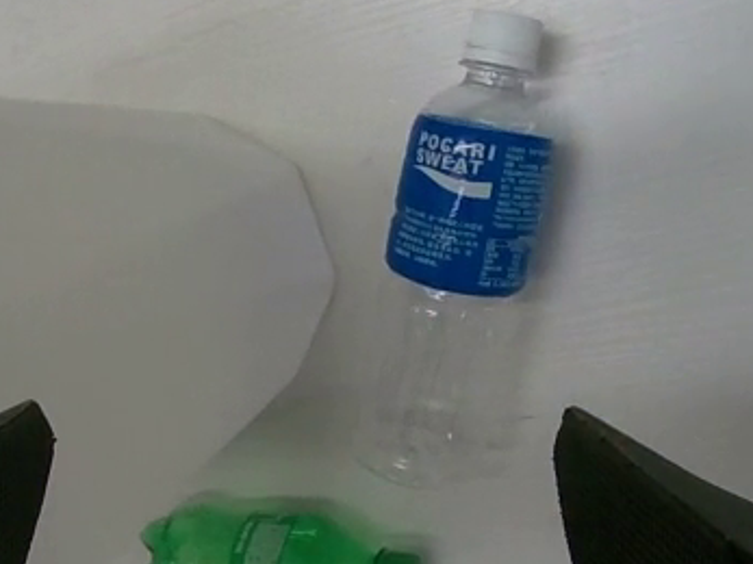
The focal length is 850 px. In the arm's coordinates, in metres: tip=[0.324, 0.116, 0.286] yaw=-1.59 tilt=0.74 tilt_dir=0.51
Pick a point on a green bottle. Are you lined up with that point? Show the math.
Green bottle: pixel (281, 562)
Where the gripper would land, going straight down: (570, 222)
Offset right in the picture ~ -0.124 m
Offset up in the picture ~ -0.179 m
Picture right, in the arm's axes = (cos(yaw), sin(yaw)) = (cos(-1.59), sin(-1.59)) = (-0.019, -1.000)
Picture up, in the arm's axes = (-sin(yaw), cos(yaw)) = (1.000, -0.019)
Move = offset right * picture right + offset up * picture up = -0.124 * (-0.019, -1.000) + (-0.179) * (1.000, -0.019) = (-0.177, 0.127) m
New position = tip + move = (0.324, 0.116) + (-0.177, 0.127) = (0.147, 0.243) m
Length of the move = sqrt((-0.177)**2 + 0.127**2) = 0.218 m
Lined up (within 0.02 m)? 0.218 >= 0.02, so no
